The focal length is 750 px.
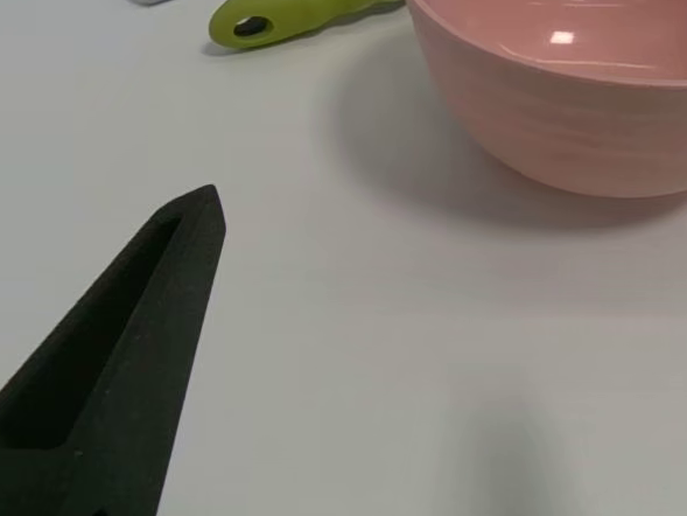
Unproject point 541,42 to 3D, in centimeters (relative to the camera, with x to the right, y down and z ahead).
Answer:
(8.3, -9.0, 30.5)

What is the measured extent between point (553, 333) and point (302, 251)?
8.9 cm

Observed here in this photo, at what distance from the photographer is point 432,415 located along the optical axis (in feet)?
0.68

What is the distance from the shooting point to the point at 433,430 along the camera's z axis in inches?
8.05

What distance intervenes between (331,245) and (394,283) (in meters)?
0.03

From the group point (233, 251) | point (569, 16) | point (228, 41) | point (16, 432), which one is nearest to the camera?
point (16, 432)

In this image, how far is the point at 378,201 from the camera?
275mm

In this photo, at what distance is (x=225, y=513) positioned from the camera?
0.20 metres

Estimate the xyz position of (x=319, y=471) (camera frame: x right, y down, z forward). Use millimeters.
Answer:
(-5, 56, 201)

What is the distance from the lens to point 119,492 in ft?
0.28

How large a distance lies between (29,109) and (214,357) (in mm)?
172

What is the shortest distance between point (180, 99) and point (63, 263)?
99 mm

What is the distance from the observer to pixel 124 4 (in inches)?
16.00

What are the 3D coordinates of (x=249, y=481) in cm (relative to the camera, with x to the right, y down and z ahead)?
(-2.3, 5.8, 20.2)

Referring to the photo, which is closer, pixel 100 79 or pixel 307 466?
pixel 307 466

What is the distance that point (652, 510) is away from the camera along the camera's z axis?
0.18 m

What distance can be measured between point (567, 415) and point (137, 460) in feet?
0.47

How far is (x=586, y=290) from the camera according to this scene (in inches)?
9.14

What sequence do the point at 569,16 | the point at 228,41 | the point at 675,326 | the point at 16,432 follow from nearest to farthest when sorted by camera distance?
the point at 16,432 < the point at 675,326 < the point at 569,16 < the point at 228,41

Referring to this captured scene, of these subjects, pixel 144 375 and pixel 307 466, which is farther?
pixel 307 466

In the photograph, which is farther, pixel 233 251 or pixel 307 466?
pixel 233 251

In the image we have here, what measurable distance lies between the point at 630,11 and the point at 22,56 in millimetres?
278

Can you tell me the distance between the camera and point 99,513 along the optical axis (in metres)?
0.08
